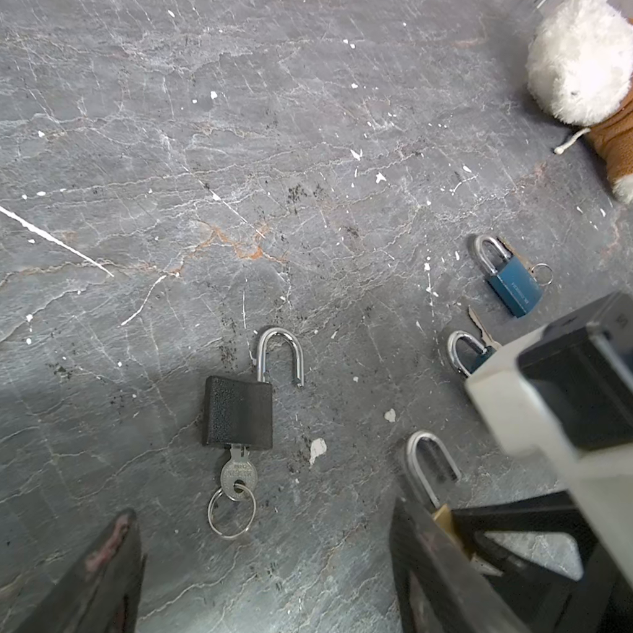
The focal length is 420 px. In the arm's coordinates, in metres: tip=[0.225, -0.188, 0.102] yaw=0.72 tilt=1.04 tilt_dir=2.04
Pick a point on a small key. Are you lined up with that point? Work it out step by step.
Small key: pixel (236, 470)
Spot straight below the gripper: (179, 549)
Error right in the picture ≈ 0.022 m
Error up in the picture ≈ 0.028 m
Picture right, in the arm's axes = (cos(yaw), sin(yaw)) = (cos(0.72), sin(0.72)) = (0.752, 0.659)
Picture up, in the arm's axes = (-sin(yaw), cos(yaw)) = (-0.659, 0.752)
Move = error right × picture right + error up × picture up = 0.022 × (0.752, 0.659) + 0.028 × (-0.659, 0.752) = (-0.002, 0.036) m
Goal = tip + move = (0.225, -0.188) + (-0.002, 0.036) = (0.223, -0.152) m
Distance to move = √((-0.002)² + 0.036²) = 0.036 m
Lined up (within 0.02 m)? 0.036 ≥ 0.02, so no
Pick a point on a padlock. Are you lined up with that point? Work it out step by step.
Padlock: pixel (516, 287)
Spot straight below the gripper: (179, 549)
Error right in the picture ≈ 0.232 m
Error up in the picture ≈ 0.157 m
Picture right, in the arm's axes = (cos(yaw), sin(yaw)) = (cos(0.72), sin(0.72)) = (0.752, 0.659)
Picture up, in the arm's axes = (-sin(yaw), cos(yaw)) = (-0.659, 0.752)
Move = error right × picture right + error up × picture up = 0.232 × (0.752, 0.659) + 0.157 × (-0.659, 0.752) = (0.071, 0.271) m
Goal = tip + move = (0.225, -0.188) + (0.071, 0.271) = (0.296, 0.083) m
Distance to move = √(0.071² + 0.271²) = 0.280 m
Lined up (within 0.02 m)? 0.280 ≥ 0.02, so no
